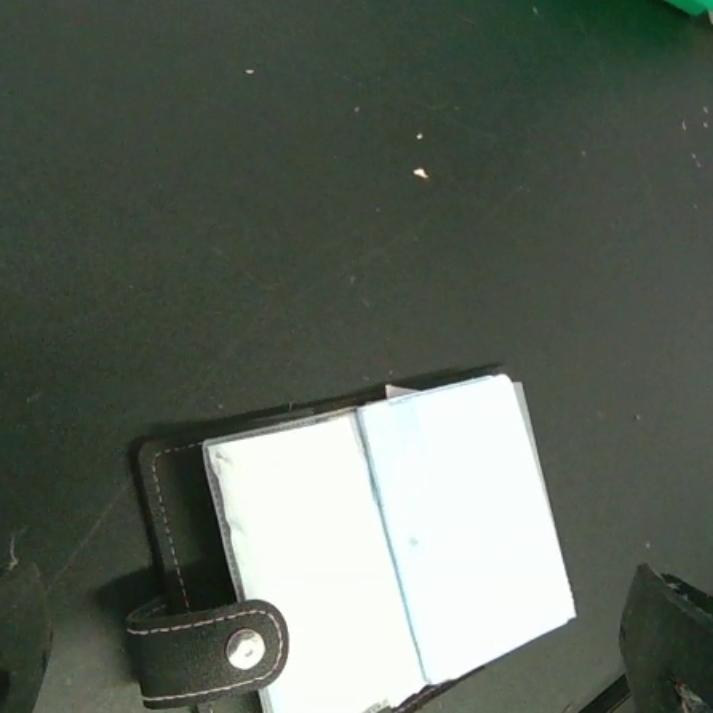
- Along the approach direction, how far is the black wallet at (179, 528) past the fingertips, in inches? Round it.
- 3 in forward.
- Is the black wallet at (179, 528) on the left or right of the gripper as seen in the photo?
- Left, as far as I can tell.
